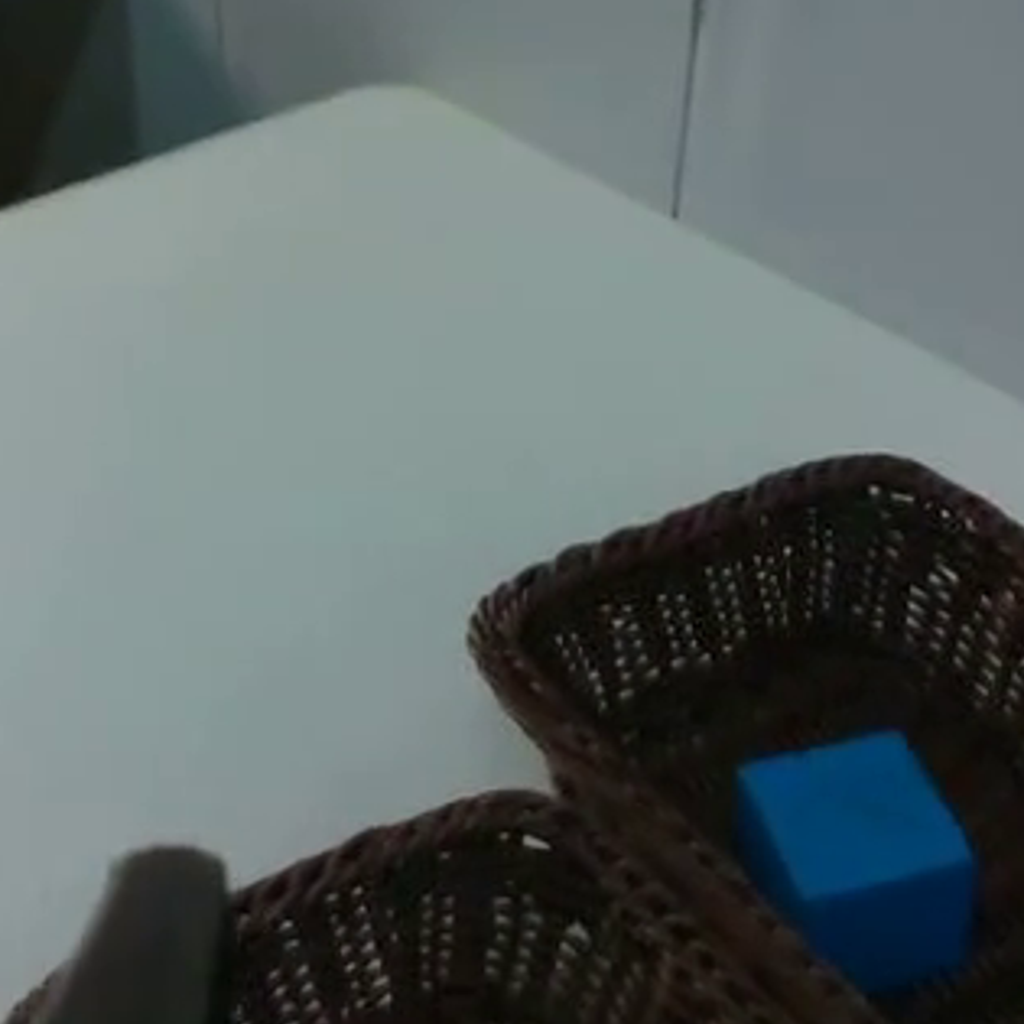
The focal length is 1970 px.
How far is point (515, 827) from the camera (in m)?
0.572
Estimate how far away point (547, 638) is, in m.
0.646
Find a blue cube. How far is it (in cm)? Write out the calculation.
Pixel: (846, 840)
Edges: (821, 749), (901, 986)
Size in the image = √((901 - 821)² + (986 - 749)²) = 250 px
Real size ≈ 7.0 cm
Depth = focal length × real size / size in the image = 1970 × 7.0 / 250 = 55.2 cm
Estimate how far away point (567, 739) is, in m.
0.591
